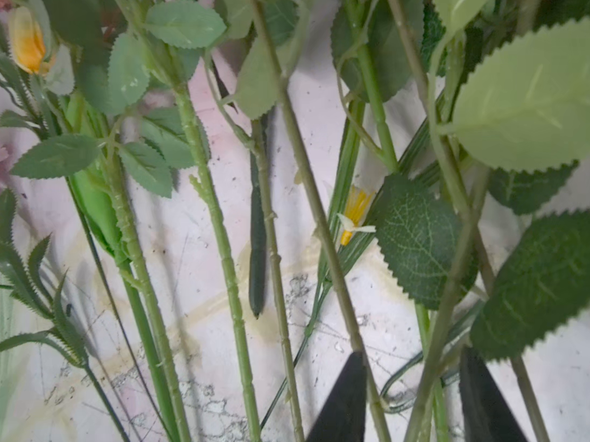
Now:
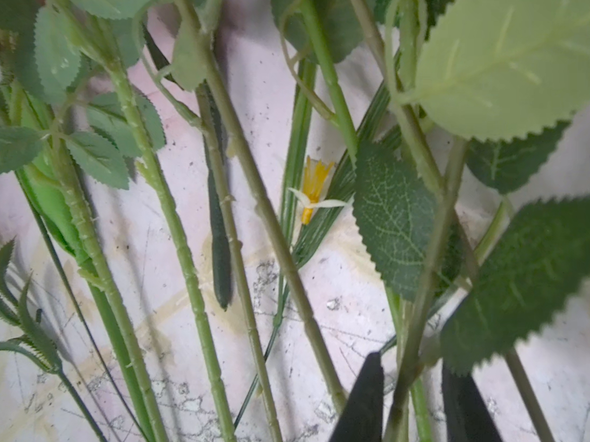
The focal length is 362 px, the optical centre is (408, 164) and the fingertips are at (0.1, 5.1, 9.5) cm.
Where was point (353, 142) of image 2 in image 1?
[396, 175]
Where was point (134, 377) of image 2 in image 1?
[163, 376]
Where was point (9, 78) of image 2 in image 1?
[74, 89]
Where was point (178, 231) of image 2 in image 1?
[224, 242]
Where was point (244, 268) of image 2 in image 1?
[281, 281]
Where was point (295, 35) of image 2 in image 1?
[350, 76]
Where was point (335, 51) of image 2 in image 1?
[383, 91]
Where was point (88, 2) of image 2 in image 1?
[163, 32]
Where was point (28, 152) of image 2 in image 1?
[86, 158]
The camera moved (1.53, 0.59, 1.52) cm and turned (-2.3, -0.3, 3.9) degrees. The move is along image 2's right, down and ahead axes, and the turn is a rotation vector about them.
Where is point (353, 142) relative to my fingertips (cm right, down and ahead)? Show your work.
In image 1: (396, 175)
Lens distortion: small
With the camera's turn undone = (396, 175) rotated by (2.3, 0.3, -3.9) degrees = (398, 161)
Disparity in x = 398 - 353 = 45 px
Pixels from centre = 398 - 408 = -10 px
Depth = (focal length * move right - pixels from centre * move ahead) / disparity = (362 * 1.53 - (-10) * 1.52) / 45 = (553.86 - (-15.2)) / 45 = 569.06 / 45 = 12.6 cm
Right of the camera = (x - centre x) * depth / focal length = (353 - 408) * 12.6 / 362 = -1.9 cm
Down from the camera = (y - centre y) * depth / focal length = (142 - 164) * 12.6 / 362 = -0.8 cm
From the fingertips = (right, down, depth) - fingertips = (-1.9, -0.8, 12.6) - (0.1, 5.1, 9.5) = (-2.0, -5.9, 3.1) cm
If I closed now, would that point be between the fingertips? no
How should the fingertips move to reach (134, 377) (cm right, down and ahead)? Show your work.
In image 1: (163, 376)
Lens distortion: small
With the camera's turn undone = (163, 376) rotated by (2.3, 0.3, -3.9) degrees = (185, 372)
Disparity in x = 185 - 134 = 51 px
Pixels from centre = 185 - 408 = -223 px
Depth = (focal length * move right - pixels from centre * move ahead) / disparity = (362 * 1.53 - (-223) * 1.52) / 51 = (553.86 - (-338.96)) / 51 = 892.82 / 51 = 17.5 cm
Right of the camera ≈ -13.3 cm
Down from the camera ≈ 9.6 cm
From the fingertips = (right, down, depth) - fingertips = (-13.3, 9.6, 17.5) - (0.1, 5.1, 9.5) = (-13.4, 4.5, 8.0) cm
If I closed now, would that point be between the fingertips? no
